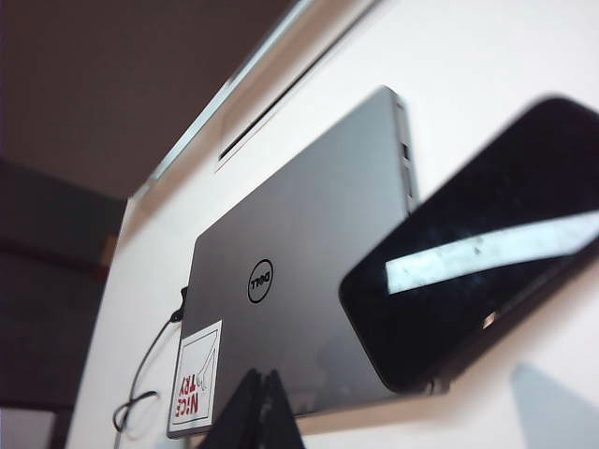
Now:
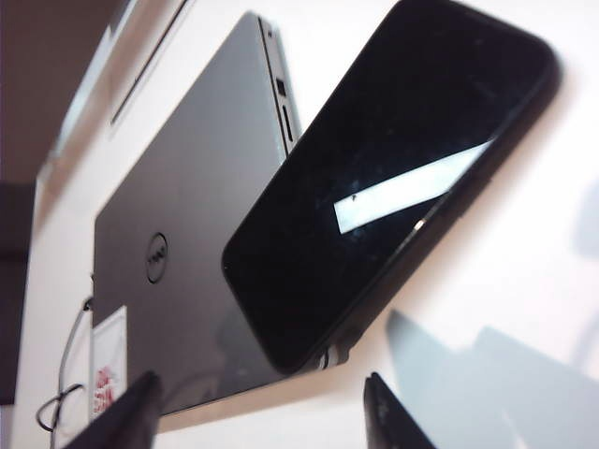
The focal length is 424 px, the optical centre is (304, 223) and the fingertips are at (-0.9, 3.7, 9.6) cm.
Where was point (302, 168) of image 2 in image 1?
[428, 221]
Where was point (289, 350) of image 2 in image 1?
[401, 372]
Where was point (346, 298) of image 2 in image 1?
[462, 334]
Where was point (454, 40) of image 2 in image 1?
[581, 137]
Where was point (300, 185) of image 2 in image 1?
[424, 234]
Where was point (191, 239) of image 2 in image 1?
[300, 269]
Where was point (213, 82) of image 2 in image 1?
[340, 139]
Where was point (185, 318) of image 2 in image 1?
[286, 338]
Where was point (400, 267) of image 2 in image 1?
[516, 314]
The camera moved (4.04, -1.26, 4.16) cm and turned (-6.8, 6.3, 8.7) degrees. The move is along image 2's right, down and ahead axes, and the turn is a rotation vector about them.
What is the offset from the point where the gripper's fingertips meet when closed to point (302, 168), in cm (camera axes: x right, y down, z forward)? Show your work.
Same point in image 1: (428, 221)
Lens distortion: small
Corrected for the turn = (428, 221) rotated by (6.8, -6.3, -8.7) degrees = (374, 156)
Parallax in x = 374 - 302 = 72 px
Pixels from centre = 374 - 304 = 70 px
Depth = (focal length * move right - pixels from centre * move ahead) / parallax = (424 * 4.04 - 70 * 4.16) / 72 = (1712.96 - 291.2) / 72 = 1421.76 / 72 = 19.7 cm
Right of the camera = (x - centre x) * depth / focal length = (302 - 304) * 19.7 / 424 = -0.1 cm
Down from the camera = (y - centre y) * depth / focal length = (168 - 223) * 19.7 / 424 = -2.6 cm
Offset = (right, down, depth) - fingertips = (-0.1, -2.6, 19.7) - (-0.9, 3.7, 9.6) = (0.8, -6.3, 10.1) cm
Between the fingers? no
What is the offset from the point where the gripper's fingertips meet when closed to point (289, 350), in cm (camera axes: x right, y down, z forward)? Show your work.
Same point in image 1: (401, 372)
Lens distortion: small
Corrected for the turn = (401, 372) rotated by (6.8, -6.3, -8.7) degrees = (367, 303)
Parallax in x = 367 - 289 = 78 px
Pixels from centre = 367 - 304 = 63 px
Depth = (focal length * move right - pixels from centre * move ahead) / parallax = (424 * 4.04 - 63 * 4.16) / 78 = (1712.96 - 262.08) / 78 = 1450.88 / 78 = 18.6 cm
Right of the camera = (x - centre x) * depth / focal length = (289 - 304) * 18.6 / 424 = -0.7 cm
Down from the camera = (y - centre y) * depth / focal length = (350 - 223) * 18.6 / 424 = 5.6 cm
Offset = (right, down, depth) - fingertips = (-0.7, 5.6, 18.6) - (-0.9, 3.7, 9.6) = (0.2, 1.9, 9.0) cm
Between the fingers? no
